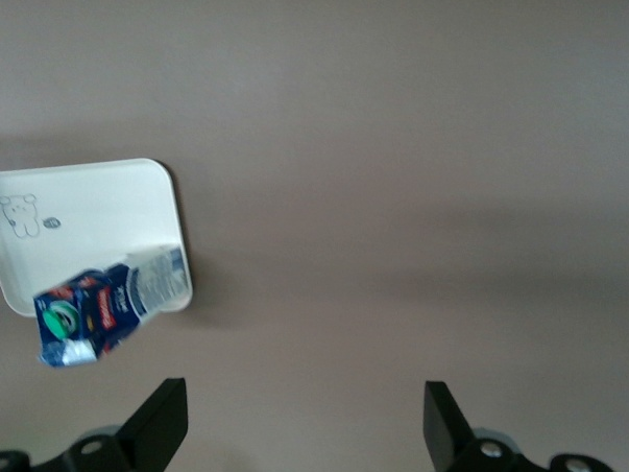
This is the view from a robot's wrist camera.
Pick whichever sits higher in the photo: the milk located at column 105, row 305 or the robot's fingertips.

The milk located at column 105, row 305 is higher in the photo.

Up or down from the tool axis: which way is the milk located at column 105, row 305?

Move down.

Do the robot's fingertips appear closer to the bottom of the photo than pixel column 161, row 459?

No.

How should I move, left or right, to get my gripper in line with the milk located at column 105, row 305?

Pretty sure it's left.

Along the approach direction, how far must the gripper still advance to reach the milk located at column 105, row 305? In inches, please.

About 10.0 inches along the axis.

